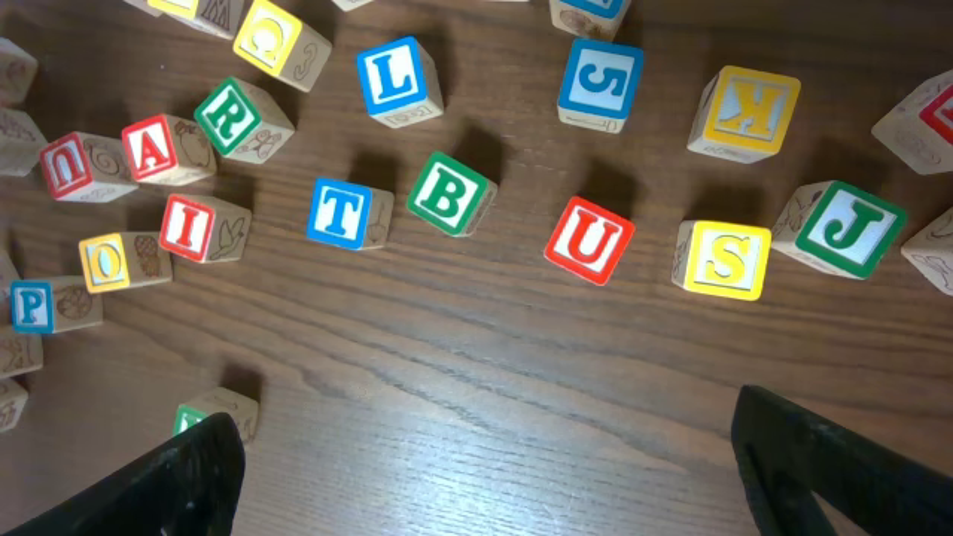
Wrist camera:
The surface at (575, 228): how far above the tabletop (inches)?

approx. 1.2in

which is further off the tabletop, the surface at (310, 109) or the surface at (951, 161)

the surface at (951, 161)

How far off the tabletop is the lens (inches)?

approx. 9.6in

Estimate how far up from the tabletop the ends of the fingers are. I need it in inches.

approx. 6.1in

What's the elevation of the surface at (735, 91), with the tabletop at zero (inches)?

approx. 1.2in

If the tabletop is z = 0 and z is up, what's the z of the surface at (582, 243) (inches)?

approx. 1.2in

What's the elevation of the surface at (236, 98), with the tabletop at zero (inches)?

approx. 1.2in

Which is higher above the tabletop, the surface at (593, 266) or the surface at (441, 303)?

the surface at (593, 266)

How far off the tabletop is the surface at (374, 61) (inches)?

approx. 1.2in

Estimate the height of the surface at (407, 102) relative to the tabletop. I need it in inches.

approx. 1.2in

